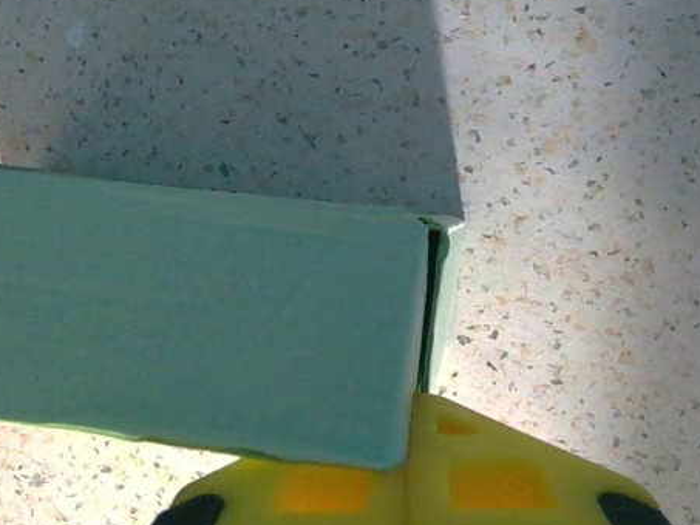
If you want to line up with the box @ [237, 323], is it a left or a right move?
left
Tell me the up/down offset of the box relative to the end effector's line of sight in the wrist image. Use cm.
2.1cm up
